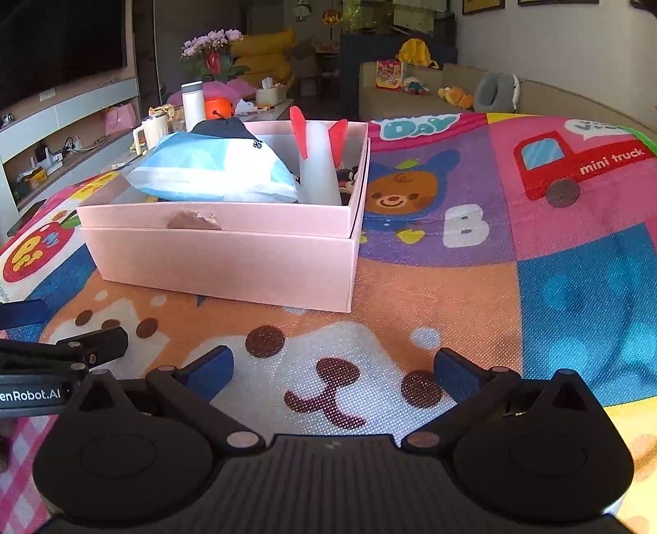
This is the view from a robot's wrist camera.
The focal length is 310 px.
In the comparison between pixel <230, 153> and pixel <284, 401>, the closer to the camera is pixel <284, 401>.
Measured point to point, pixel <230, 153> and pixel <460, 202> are 7.0 in apart.
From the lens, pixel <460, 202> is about 9.0 in away.
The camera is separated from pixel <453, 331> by 6.4 in.
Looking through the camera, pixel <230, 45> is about 49.1 in away.
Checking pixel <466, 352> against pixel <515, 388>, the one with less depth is pixel <515, 388>.
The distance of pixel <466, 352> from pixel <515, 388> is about 3.2 in.
